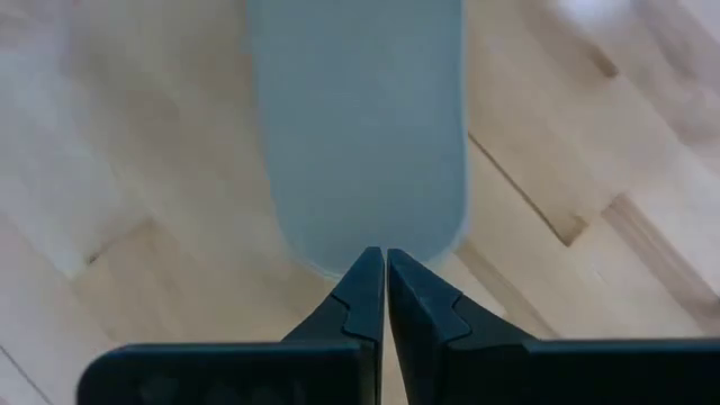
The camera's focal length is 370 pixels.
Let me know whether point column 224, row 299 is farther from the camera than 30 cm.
nope
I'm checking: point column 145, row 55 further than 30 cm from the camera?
nope
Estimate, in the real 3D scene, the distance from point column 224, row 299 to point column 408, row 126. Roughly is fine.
11 cm
